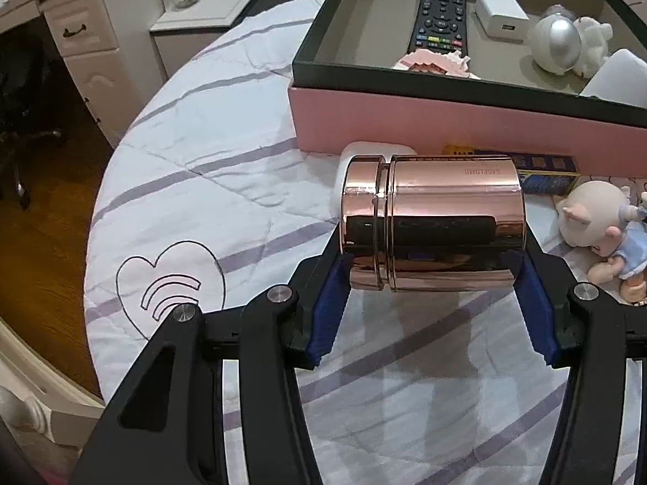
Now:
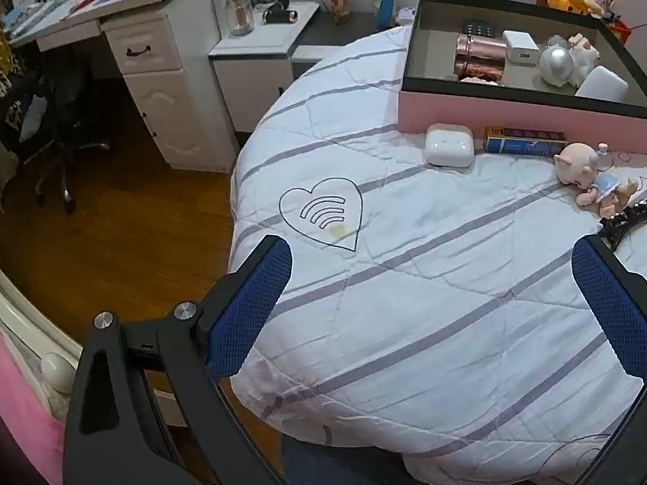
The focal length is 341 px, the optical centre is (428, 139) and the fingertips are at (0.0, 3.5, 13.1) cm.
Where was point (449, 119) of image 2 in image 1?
[380, 135]
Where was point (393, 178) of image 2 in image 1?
[278, 246]
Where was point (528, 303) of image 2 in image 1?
[502, 469]
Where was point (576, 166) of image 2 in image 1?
[597, 227]
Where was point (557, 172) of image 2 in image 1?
[562, 228]
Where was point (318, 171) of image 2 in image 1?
[168, 226]
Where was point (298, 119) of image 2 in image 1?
[162, 132]
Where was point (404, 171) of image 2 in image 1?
[297, 231]
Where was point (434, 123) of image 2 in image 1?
[353, 141]
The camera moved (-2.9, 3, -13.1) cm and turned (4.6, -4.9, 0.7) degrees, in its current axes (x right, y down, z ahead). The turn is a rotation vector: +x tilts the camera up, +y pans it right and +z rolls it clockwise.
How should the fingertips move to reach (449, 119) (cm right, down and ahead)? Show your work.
Match in image 1: (380, 135)
Lens distortion: small
Corrected for the turn = (380, 135) rotated by (-4.6, 4.9, -0.7) degrees = (410, 163)
Parallax in y = 163 − 119 = 44 px
Pixels from centre = 163 − 139 = 24 px
Depth = (focal length × move down − pixels from centre × move ahead) / parallax = (341 × 3 − 24 × (-13.1)) / 44 = (1023 − (-314.4)) / 44 = 1337.4 / 44 = 30.4 cm
Right of the camera = (x − centre x) × depth / focal length = (449 − 428) × 30.4 / 341 = 1.9 cm
Down from the camera = (y − centre y) × depth / focal length = (119 − 139) × 30.4 / 341 = -1.8 cm
Offset = (right, down, depth) − fingertips = (1.9, -1.8, 30.4) − (0.0, 3.5, 13.1) = (1.9, -5.3, 17.3) cm
Between the fingers? no
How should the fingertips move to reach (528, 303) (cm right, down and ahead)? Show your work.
Match in image 1: (502, 469)
Lens distortion: too large to triangulate
Depth ≈ 20.3 cm
Right of the camera ≈ 6.7 cm
Down from the camera ≈ 11.0 cm
Offset = (right, down, depth) − fingertips = (6.7, 11.0, 20.3) − (0.0, 3.5, 13.1) = (6.7, 7.5, 7.2) cm
Between the fingers? no
